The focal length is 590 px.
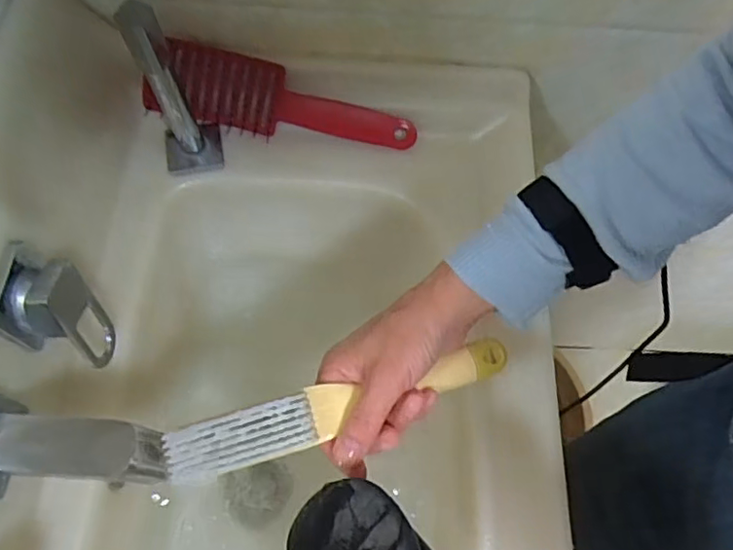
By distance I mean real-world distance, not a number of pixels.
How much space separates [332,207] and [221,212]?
0.110 m

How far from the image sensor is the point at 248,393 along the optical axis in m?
0.556

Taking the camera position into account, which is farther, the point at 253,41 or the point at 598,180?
the point at 253,41

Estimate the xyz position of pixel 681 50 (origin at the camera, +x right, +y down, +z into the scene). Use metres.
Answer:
(0.301, -0.214, 0.560)

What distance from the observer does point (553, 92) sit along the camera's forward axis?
615 millimetres

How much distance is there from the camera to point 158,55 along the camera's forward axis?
452mm

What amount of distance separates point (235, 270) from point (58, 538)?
0.277 meters

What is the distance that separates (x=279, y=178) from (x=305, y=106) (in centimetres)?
7.3

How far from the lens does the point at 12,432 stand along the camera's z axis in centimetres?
36.5

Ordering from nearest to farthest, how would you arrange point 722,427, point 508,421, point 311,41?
point 722,427 < point 508,421 < point 311,41

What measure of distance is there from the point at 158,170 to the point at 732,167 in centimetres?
46.6

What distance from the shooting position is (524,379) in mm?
473

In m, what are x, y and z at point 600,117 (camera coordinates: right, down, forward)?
(0.255, -0.172, 0.644)

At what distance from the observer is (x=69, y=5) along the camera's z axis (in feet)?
1.676

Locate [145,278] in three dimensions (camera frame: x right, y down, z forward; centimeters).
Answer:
(-21.8, 0.4, 58.9)

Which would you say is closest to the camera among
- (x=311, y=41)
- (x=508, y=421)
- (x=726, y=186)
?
(x=726, y=186)

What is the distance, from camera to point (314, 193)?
1.906 feet

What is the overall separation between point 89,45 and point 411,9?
287 mm

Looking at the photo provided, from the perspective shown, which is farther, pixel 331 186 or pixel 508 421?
pixel 331 186

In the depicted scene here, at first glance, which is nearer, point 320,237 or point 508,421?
point 508,421

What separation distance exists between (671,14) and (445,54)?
20.1 cm

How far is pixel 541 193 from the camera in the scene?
0.365 meters

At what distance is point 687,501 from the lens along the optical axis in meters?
0.410
